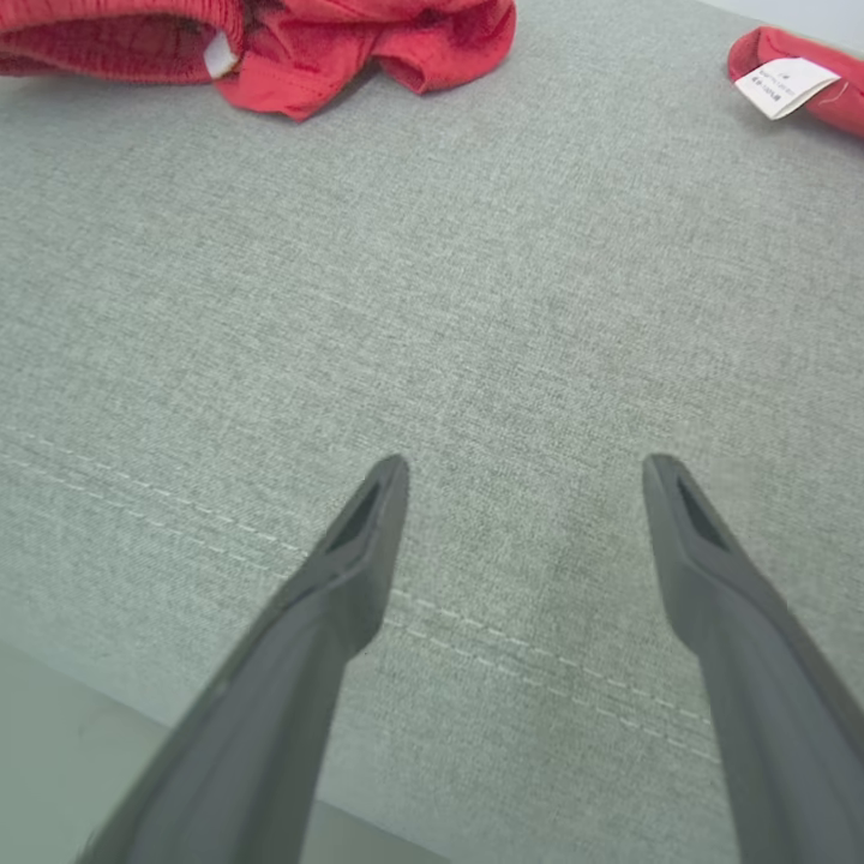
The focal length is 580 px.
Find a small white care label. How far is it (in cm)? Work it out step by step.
Pixel: (787, 79)
Edge pixels: (753, 102), (816, 64)
Size in pixels = sqrt((816 - 753)^2 + (102 - 64)^2) = 74 px
Real size: about 2.9 cm
Distance = focal length * real size / size in pixels = 580 * 2.9 / 74 = 22.7 cm
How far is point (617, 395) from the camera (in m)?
0.171
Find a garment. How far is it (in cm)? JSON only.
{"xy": [281, 52], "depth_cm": 21.8}
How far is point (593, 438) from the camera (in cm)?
16.5
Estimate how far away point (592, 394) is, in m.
0.171
